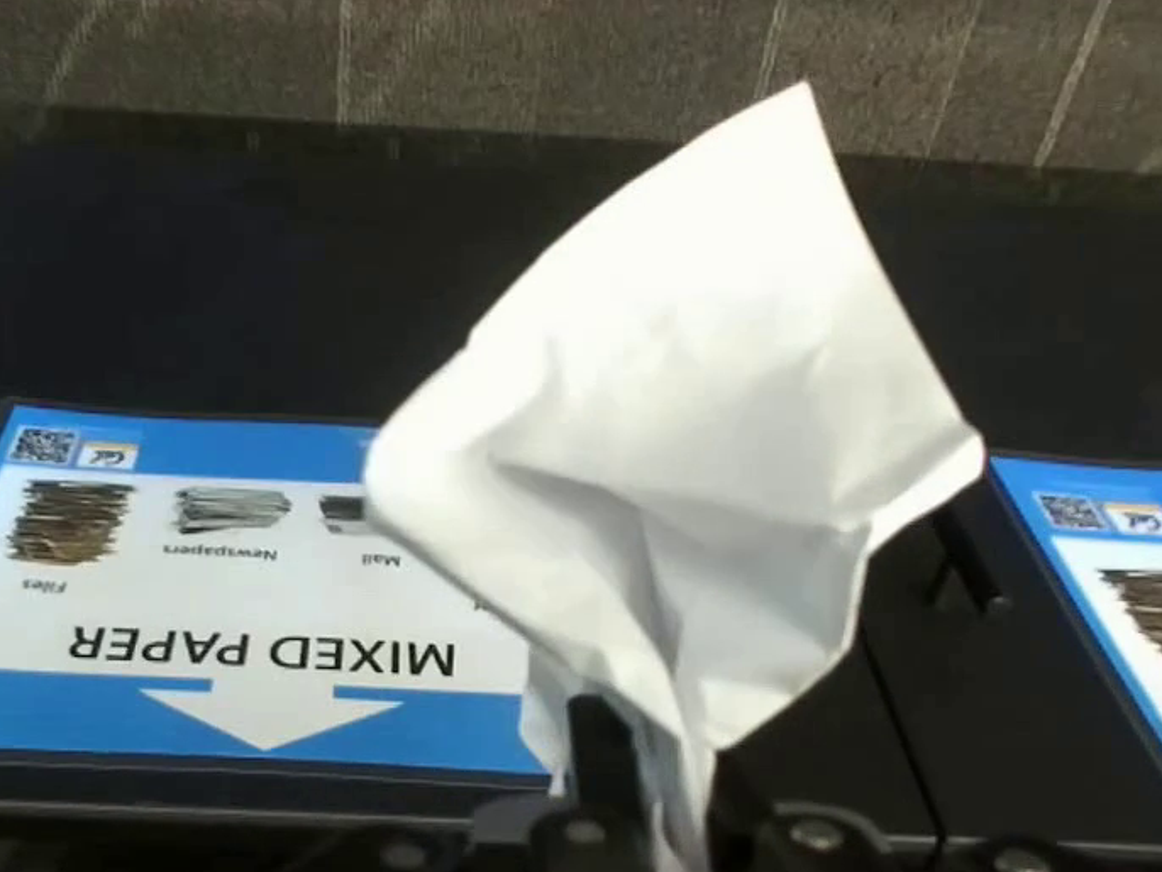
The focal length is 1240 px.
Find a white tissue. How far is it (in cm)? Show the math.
Pixel: (681, 436)
Edge pixels: (534, 647), (936, 375)
Size in pixels = √((936 - 534)² + (647 - 375)²) = 485 px
True size ≈ 5.6 cm
Distance = focal length · true size / size in pixels = 1240 · 5.6 / 485 = 14.3 cm
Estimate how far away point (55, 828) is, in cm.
42.4
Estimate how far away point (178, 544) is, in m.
0.519
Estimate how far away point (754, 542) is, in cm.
14.6
